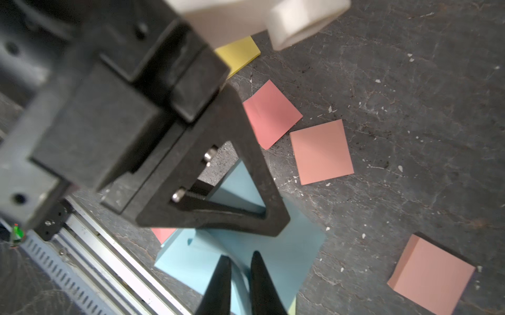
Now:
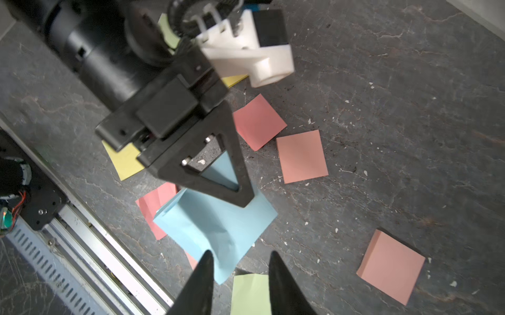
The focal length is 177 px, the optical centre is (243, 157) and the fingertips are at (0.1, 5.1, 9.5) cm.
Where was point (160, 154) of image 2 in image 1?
[133, 194]
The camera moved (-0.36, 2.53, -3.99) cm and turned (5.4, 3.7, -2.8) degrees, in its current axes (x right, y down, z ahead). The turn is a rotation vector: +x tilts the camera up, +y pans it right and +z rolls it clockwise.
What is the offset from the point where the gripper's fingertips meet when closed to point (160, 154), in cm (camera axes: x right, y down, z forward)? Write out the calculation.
Match in image 1: (133, 194)
Lens distortion: small
Without the rotation = (133, 194) rotated by (-5.4, -3.7, 2.8) degrees = (111, 208)
Shift in y = 208 - 154 = 54 px
Pixels from centre = 208 - 157 = 51 px
Depth = (focal length * move down - pixels from centre * move ahead) / shift = (177 * 2.53 - 51 * (-3.99)) / 54 = (447.81 - (-203.49)) / 54 = 651.3 / 54 = 12.1 cm
Right of the camera = (x - centre x) * depth / focal length = (160 - 243) * 12.1 / 177 = -5.7 cm
Down from the camera = (y - centre y) * depth / focal length = (154 - 157) * 12.1 / 177 = -0.2 cm
Offset = (right, down, depth) - fingertips = (-5.7, -0.2, 12.1) - (0.1, 5.1, 9.5) = (-5.8, -5.3, 2.6) cm
Between the fingers? no
